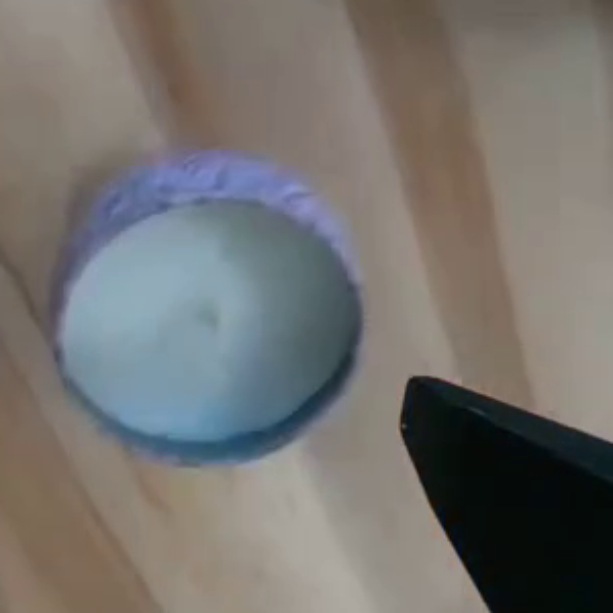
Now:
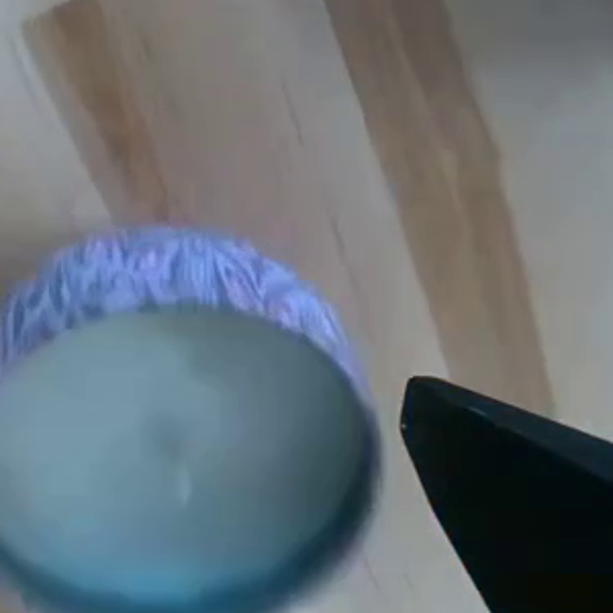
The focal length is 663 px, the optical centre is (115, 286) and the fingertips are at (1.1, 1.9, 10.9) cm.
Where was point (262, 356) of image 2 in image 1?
[280, 243]
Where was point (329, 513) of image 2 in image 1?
[327, 376]
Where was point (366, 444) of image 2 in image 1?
[355, 317]
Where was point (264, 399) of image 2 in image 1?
[278, 275]
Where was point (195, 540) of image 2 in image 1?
[222, 391]
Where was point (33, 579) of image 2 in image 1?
[107, 418]
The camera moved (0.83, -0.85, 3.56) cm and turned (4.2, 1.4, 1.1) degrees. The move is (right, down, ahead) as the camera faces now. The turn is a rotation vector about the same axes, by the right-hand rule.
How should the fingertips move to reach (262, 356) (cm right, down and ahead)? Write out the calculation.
Same point in image 1: (280, 243)
Lens distortion: small
Corrected for the turn = (280, 243) rotated by (-4.2, -1.4, -1.1) degrees = (262, 289)
Disparity in y = 289 - 356 = -67 px
Pixels from centre = 289 - 286 = 3 px
Depth = (focal length · move down - pixels from centre · move ahead) / disparity = (663 · (-0.85) - 3 · 3.56) / (-67) = (-563.55 - 10.68) / (-67) = -574.23 / (-67) = 8.6 cm
Right of the camera = (x - centre x) · depth / focal length = (262 - 115) · 8.6 / 663 = 1.9 cm
Down from the camera = (y - centre y) · depth / focal length = (356 - 286) · 8.6 / 663 = 0.9 cm
Offset = (right, down, depth) - fingertips = (1.9, 0.9, 8.6) - (1.1, 1.9, 10.9) = (0.8, -1.0, -2.3) cm
Would closing now pinch that exact spot? maybe
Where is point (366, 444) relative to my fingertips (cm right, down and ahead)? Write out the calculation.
Same point in image 1: (355, 317)
Lens distortion: small
Corrected for the turn = (355, 317) rotated by (-4.2, -1.4, -1.1) degrees = (339, 361)
Disparity in y = 361 - 444 = -83 px
Pixels from centre = 361 - 286 = 75 px
Depth = (focal length · move down - pixels from centre · move ahead) / disparity = (663 · (-0.85) - 75 · 3.56) / (-83) = (-563.55 - 267) / (-83) = -830.55 / (-83) = 10.0 cm
Right of the camera = (x - centre x) · depth / focal length = (366 - 115) · 10.0 / 663 = 3.8 cm
Down from the camera = (y - centre y) · depth / focal length = (444 - 286) · 10.0 / 663 = 2.4 cm
Offset = (right, down, depth) - fingertips = (3.8, 2.4, 10.0) - (1.1, 1.9, 10.9) = (2.7, 0.5, -0.9) cm
Would closing now pinch that exact spot? maybe
